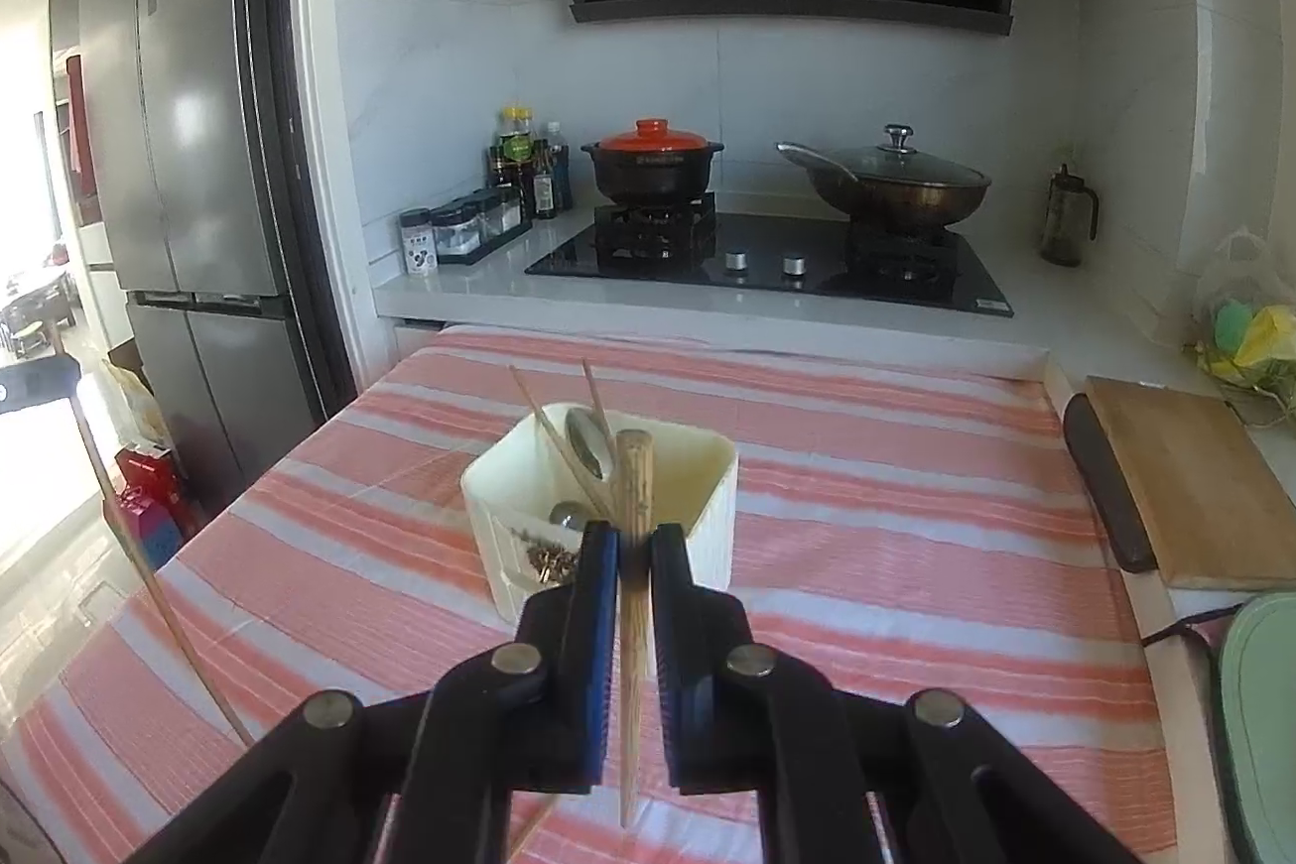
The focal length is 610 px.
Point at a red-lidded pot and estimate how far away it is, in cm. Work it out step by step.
Position in the image: (659, 163)
Edge pixels: (593, 162), (711, 162)
Span in pixels = 711 - 593 = 118 px
Physical span: about 20.2 cm
Distance = focal length * physical span / span in pixels = 610 * 20.2 / 118 = 104.4 cm
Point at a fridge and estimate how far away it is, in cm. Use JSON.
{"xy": [201, 247], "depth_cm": 101.0}
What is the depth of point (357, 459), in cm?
62.1
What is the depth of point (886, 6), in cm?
91.3
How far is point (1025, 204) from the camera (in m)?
1.056
